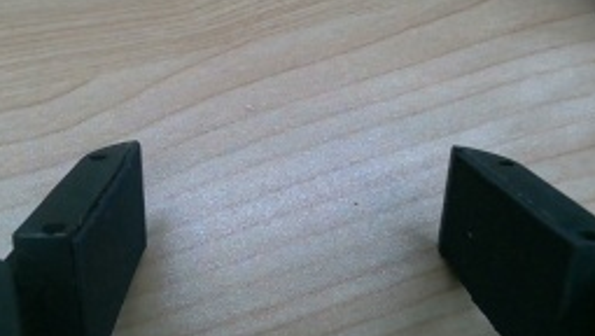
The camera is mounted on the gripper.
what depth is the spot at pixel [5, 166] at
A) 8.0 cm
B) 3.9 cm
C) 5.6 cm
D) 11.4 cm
D) 11.4 cm
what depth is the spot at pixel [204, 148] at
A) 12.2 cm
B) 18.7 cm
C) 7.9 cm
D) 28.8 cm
A) 12.2 cm
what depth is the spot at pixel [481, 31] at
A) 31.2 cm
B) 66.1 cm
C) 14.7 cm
C) 14.7 cm
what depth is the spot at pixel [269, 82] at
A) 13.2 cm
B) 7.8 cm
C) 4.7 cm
A) 13.2 cm
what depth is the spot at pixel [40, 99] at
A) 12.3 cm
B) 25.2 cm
A) 12.3 cm
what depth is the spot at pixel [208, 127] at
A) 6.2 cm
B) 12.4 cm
B) 12.4 cm
